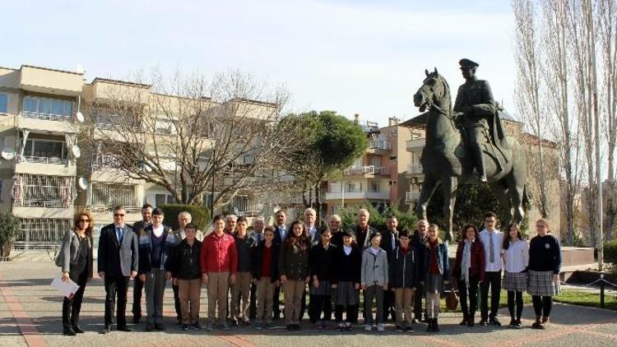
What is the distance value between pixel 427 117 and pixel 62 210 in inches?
1235

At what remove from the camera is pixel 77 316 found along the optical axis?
8453mm

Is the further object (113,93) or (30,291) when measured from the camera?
(113,93)

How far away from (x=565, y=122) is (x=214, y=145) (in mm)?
18183

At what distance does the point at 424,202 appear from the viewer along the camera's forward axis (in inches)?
445

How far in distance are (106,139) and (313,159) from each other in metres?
13.2

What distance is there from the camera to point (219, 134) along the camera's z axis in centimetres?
2895

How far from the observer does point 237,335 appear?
8367 mm

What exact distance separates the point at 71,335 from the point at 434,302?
212 inches

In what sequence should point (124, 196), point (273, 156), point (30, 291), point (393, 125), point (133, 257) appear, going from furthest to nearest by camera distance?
point (393, 125) > point (124, 196) > point (273, 156) > point (30, 291) > point (133, 257)

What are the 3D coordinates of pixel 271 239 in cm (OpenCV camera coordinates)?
(-60, 109, 955)

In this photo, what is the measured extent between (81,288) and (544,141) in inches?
1143

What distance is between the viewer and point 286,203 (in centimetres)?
3478

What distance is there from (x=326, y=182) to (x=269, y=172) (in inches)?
1088

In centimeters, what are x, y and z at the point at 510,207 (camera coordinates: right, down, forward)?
(461, 78, 1325)

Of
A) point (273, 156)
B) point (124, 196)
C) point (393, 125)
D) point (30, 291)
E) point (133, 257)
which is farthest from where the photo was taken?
point (393, 125)

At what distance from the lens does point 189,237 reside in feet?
29.6

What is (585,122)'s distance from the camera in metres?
29.4

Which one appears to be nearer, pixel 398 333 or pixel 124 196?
pixel 398 333

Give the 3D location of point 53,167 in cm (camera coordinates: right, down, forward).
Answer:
(-1642, -40, 3741)

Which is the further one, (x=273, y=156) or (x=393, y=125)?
(x=393, y=125)

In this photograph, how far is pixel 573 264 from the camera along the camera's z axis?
20438 millimetres

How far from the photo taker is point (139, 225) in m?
9.51
